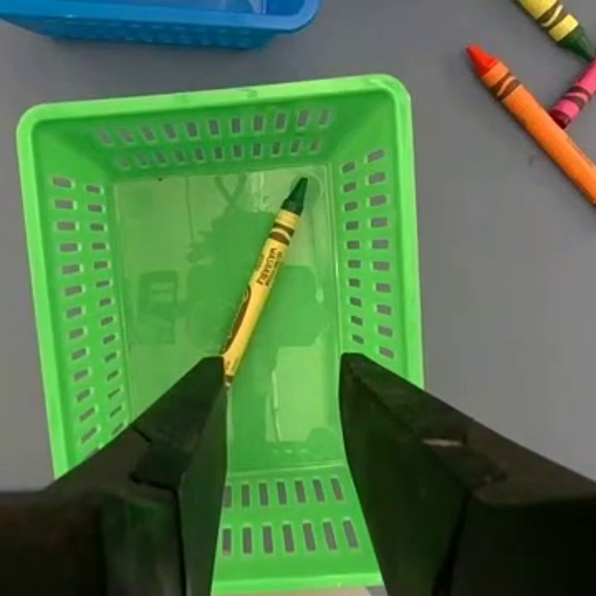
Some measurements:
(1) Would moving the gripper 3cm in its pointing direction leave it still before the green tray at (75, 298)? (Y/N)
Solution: Y
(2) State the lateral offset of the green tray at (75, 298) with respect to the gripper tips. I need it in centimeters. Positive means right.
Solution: -6
